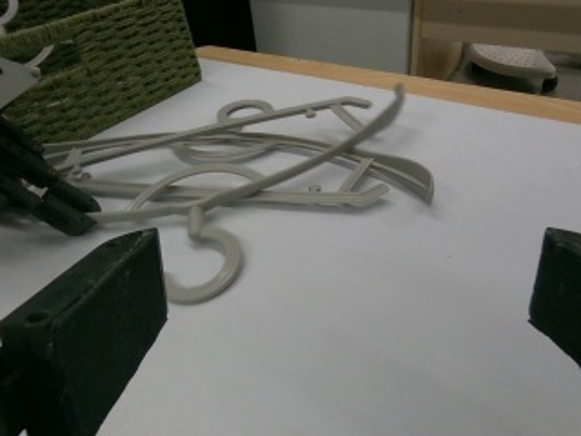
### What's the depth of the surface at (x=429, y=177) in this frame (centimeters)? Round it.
29 centimeters

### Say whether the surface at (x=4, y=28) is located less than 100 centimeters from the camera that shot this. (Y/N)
Y

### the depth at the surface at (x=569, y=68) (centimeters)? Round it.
172 centimeters

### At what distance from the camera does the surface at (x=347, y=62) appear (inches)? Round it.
62 inches

